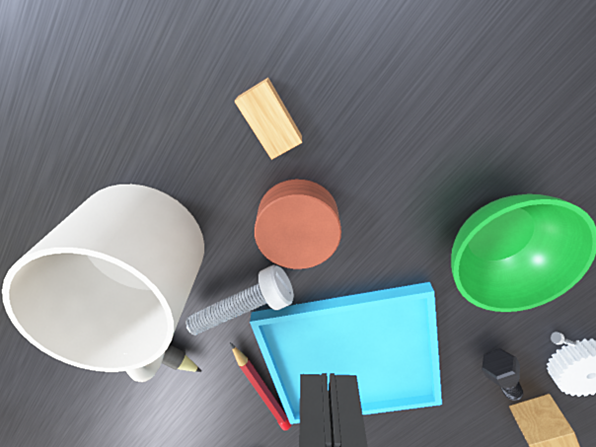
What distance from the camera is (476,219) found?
22.3 centimetres

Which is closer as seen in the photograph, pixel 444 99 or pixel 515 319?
pixel 444 99

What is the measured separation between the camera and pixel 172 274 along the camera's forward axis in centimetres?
20.9

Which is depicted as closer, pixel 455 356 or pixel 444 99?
pixel 444 99

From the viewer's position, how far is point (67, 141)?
0.23 metres

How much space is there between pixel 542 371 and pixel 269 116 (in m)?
0.33

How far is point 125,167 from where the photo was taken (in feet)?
0.78

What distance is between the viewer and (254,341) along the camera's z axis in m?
0.32

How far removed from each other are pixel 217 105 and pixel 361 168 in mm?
97

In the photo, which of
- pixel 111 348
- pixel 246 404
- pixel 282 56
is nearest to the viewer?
pixel 282 56

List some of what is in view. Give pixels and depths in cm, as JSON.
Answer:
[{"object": "tray", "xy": [356, 344], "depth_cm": 31.3}, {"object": "block", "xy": [268, 118], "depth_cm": 20.9}, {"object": "cylinder", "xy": [297, 224], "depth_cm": 23.0}, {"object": "bolt", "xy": [246, 300], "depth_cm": 26.5}, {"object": "pencil", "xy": [261, 388], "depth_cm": 33.3}, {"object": "mug", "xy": [103, 294], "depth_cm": 26.5}]

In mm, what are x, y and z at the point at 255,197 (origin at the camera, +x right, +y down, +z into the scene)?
(-29, -17, 248)

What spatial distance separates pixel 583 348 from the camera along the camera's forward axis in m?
0.30

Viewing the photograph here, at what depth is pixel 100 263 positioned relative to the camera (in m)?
0.27

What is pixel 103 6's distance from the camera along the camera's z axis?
0.19 metres

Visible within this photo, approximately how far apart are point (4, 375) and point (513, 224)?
0.45m

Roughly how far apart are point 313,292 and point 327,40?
17.7 cm

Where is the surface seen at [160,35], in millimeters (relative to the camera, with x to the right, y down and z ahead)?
(-75, -102, 200)
